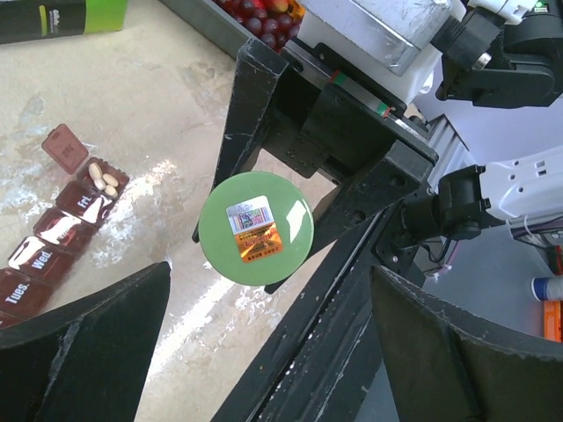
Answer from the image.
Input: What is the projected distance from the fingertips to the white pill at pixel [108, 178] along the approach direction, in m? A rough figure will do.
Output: 0.15 m
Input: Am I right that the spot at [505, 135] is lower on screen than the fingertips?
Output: no
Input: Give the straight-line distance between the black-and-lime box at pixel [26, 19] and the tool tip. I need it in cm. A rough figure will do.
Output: 33 cm
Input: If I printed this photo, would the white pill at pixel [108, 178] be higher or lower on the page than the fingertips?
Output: higher
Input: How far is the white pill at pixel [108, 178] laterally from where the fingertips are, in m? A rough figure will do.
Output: 0.16 m left
